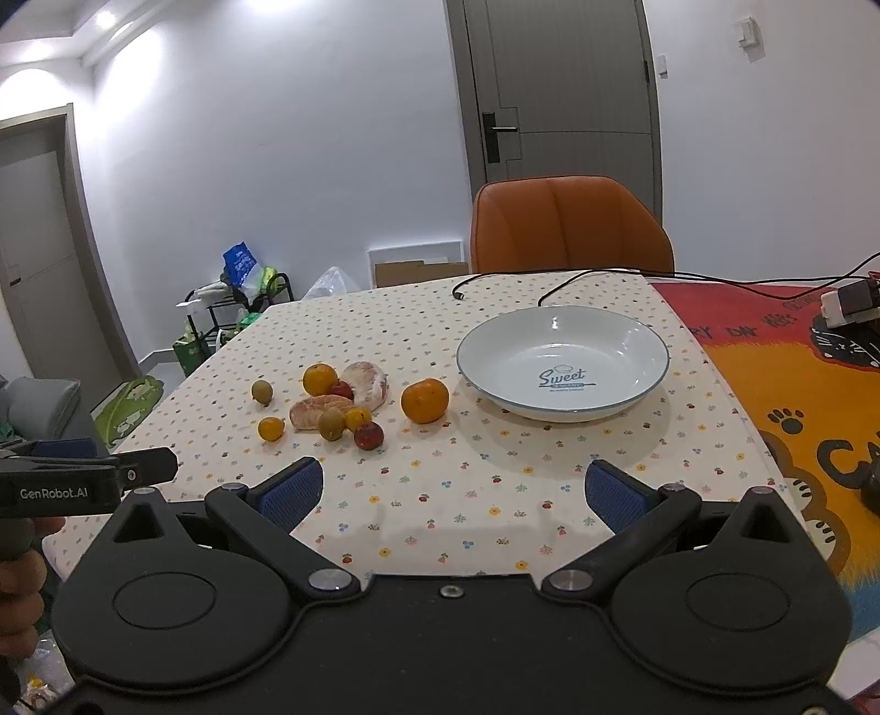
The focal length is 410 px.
Prompt: Taking the big orange seen at (426, 398) as the reference point, is the white plate seen at (566, 363) to the right or to the left in the picture?
A. left B. right
Response: B.

Prompt: In the photo, is the white plate seen at (566, 363) further right or further left than the dark red wrinkled fruit seen at (368, 435)?
A. left B. right
Response: B.

Prompt: Does the big orange seen at (426, 398) have a width above 2.3 inches?
A. No B. Yes
Response: A.

